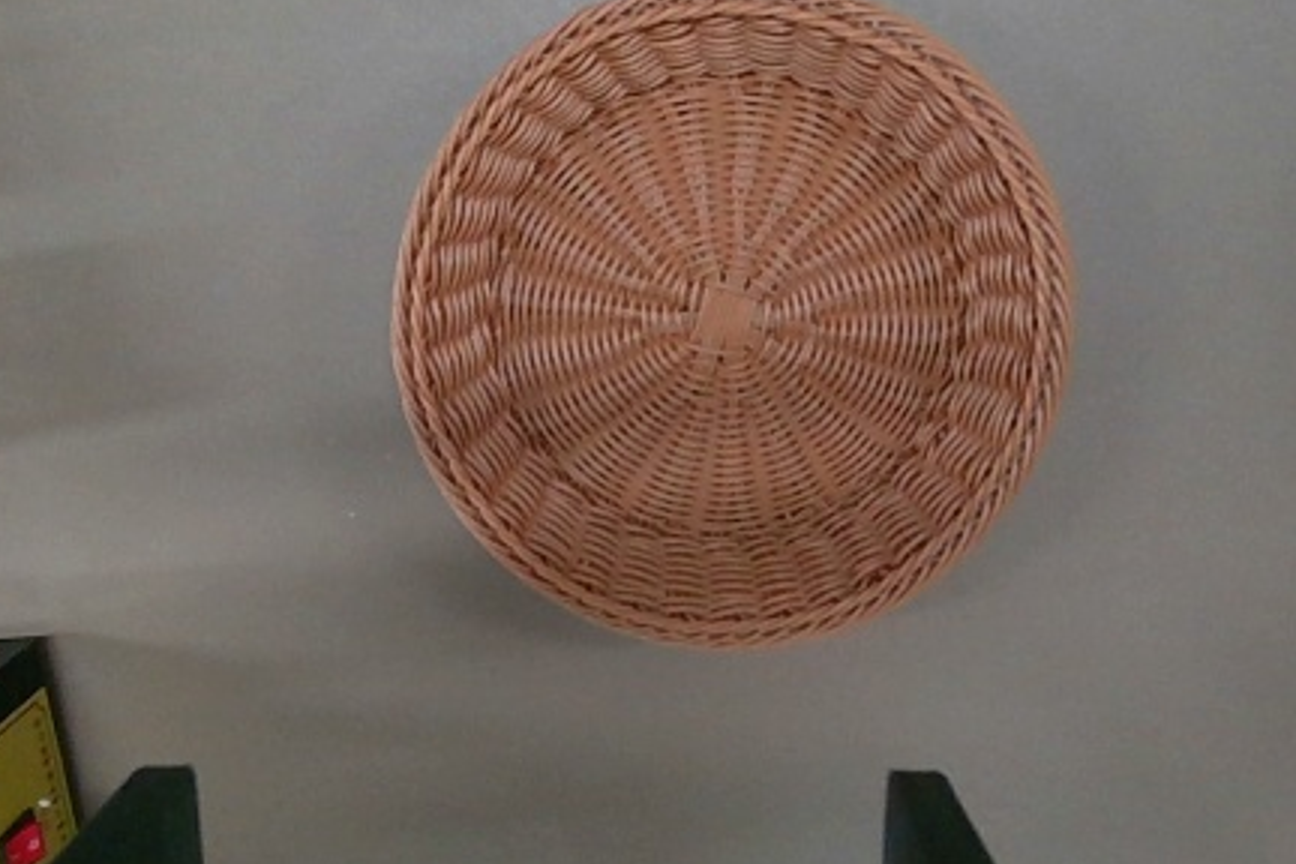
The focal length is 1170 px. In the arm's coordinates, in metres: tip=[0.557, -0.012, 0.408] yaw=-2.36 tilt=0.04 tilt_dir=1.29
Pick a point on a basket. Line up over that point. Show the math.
Basket: pixel (733, 310)
Going straight down, the gripper lands at: (637, 370)
Offset right in the image ~ 0.045 m
Offset up in the image ~ 0.028 m
Image right, in the arm's axes = (cos(yaw), sin(yaw)) = (cos(-2.36), sin(-2.36)) = (-0.710, -0.704)
Image up, in the arm's axes = (-sin(yaw), cos(yaw)) = (0.704, -0.710)
Move = offset right * image right + offset up * image up = 0.045 * (-0.710, -0.704) + 0.028 * (0.704, -0.710) = (-0.012, -0.052) m
Goal = tip + move = (0.557, -0.012) + (-0.012, -0.052) = (0.545, -0.064) m
Length of the move = sqrt((-0.012)**2 + (-0.052)**2) = 0.053 m
Already lined up (within 0.02 m)? 0.053 >= 0.02, so no
